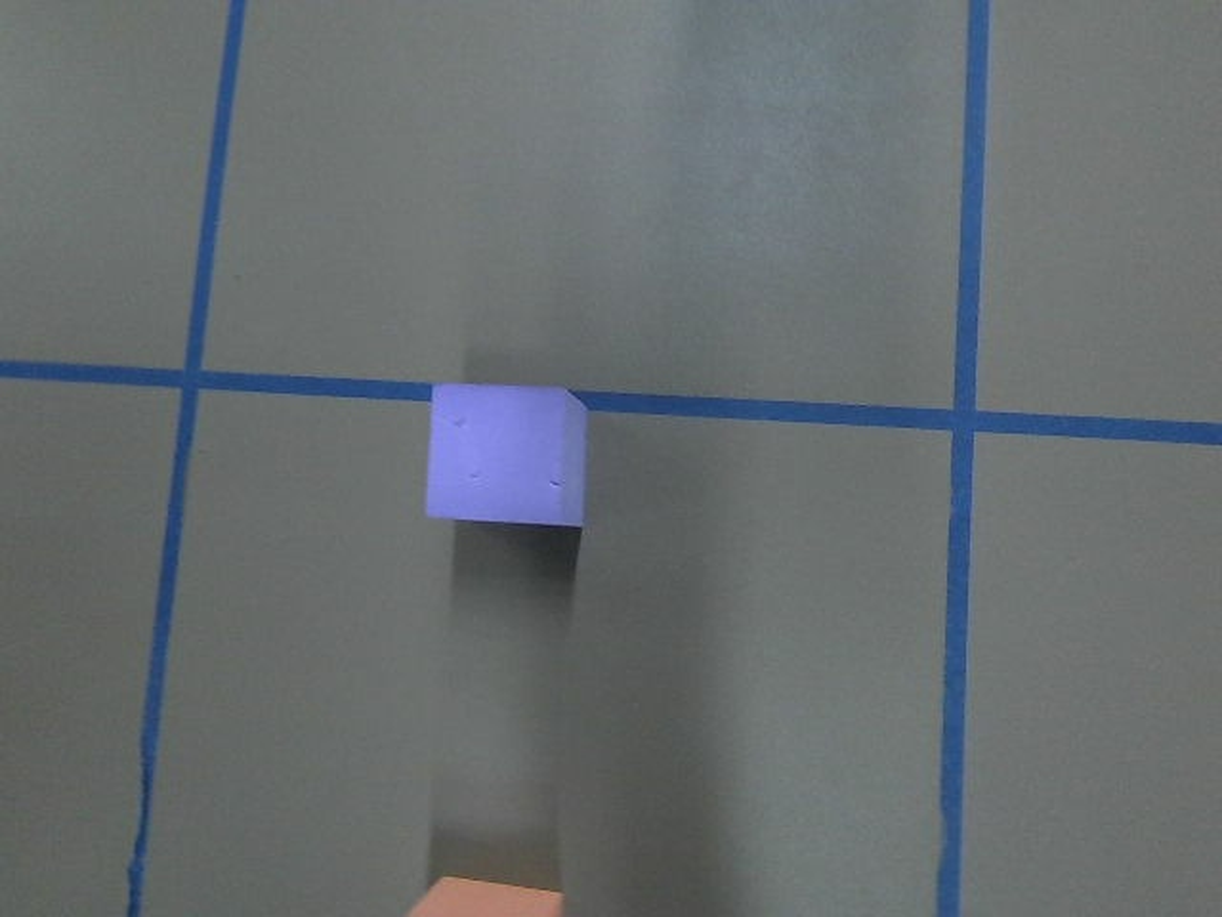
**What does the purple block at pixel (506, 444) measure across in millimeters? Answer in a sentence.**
A grasp on the purple block at pixel (506, 444) requires a jaw opening of about 70 millimetres.

